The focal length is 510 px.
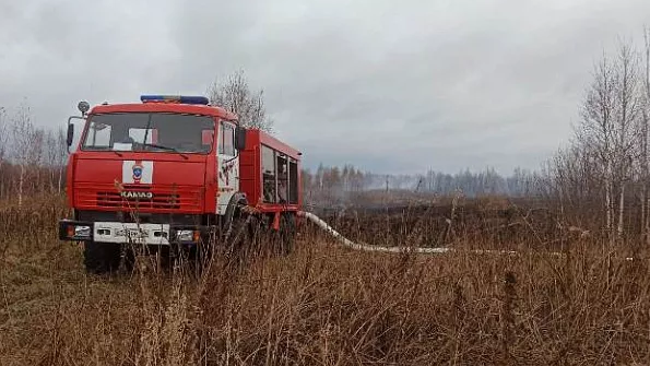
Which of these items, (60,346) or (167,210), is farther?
(167,210)

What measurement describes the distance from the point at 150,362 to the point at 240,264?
58.9 inches

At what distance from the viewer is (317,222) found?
5.72 meters

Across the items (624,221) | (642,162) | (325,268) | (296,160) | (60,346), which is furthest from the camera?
(642,162)

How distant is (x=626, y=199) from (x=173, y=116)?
50.7ft

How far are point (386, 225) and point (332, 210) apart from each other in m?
1.29

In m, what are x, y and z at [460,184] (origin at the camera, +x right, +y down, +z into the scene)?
(1.28, 0.01, 4.87)

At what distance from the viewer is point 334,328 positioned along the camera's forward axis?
3.14 meters

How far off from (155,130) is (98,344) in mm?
4859

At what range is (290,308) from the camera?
11.2 feet

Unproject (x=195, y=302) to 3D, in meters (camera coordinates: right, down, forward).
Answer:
(-0.86, 0.79, 3.32)

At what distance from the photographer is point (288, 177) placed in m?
12.0

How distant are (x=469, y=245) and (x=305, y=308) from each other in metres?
1.86

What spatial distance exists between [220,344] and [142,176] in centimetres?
437

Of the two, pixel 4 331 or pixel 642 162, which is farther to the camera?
pixel 642 162

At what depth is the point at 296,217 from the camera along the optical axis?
38.6 ft

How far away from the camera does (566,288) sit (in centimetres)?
394

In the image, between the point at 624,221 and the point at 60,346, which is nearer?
the point at 60,346

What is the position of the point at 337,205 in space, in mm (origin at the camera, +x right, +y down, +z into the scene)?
(152, 297, 6552)

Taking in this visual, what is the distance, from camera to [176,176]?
23.0ft

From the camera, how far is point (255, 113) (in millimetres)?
23938

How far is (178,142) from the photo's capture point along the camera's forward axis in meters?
7.39

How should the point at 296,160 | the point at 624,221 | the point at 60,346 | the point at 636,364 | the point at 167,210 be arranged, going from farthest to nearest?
the point at 296,160 > the point at 167,210 > the point at 624,221 > the point at 60,346 > the point at 636,364
